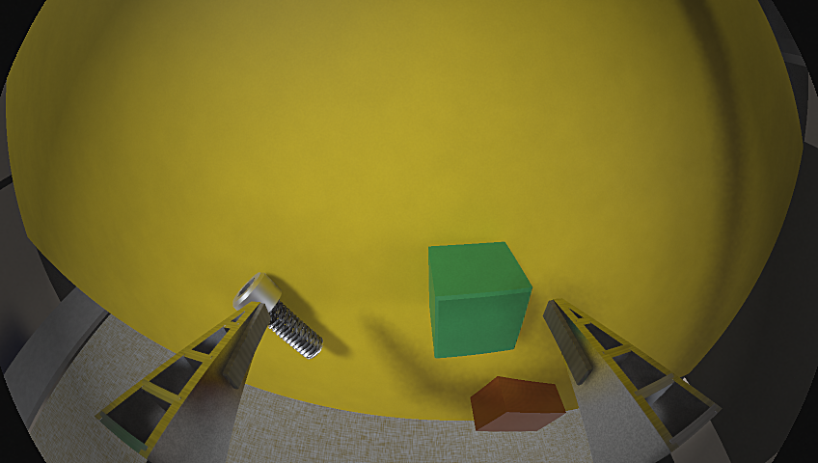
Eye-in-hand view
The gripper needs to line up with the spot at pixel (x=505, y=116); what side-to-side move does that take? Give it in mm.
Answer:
right 39 mm
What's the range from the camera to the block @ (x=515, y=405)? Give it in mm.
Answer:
about 152 mm
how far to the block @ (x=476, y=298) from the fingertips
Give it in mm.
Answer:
about 25 mm
